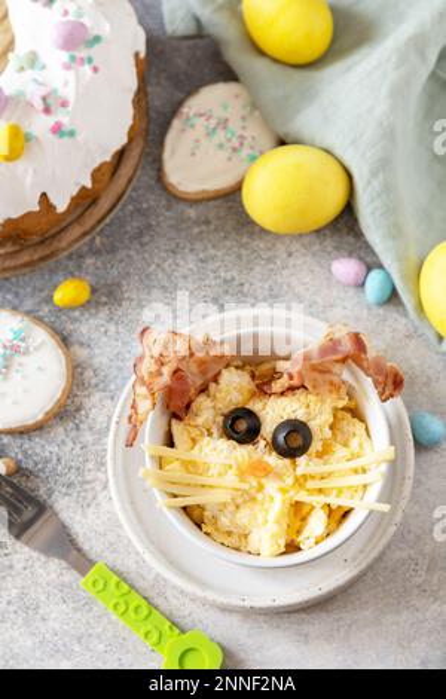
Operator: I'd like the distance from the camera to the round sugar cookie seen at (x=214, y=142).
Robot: About 86.7 cm from the camera.
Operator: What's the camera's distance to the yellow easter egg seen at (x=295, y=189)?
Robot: Looks like 80.9 cm.
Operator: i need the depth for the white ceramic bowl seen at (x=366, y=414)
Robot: 74.9 cm or so.
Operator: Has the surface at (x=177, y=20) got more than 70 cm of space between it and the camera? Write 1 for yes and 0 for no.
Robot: 1
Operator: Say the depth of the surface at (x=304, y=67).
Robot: Somewhere near 85.0 cm.
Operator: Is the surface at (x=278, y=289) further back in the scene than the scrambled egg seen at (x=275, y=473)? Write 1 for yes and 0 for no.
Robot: 1
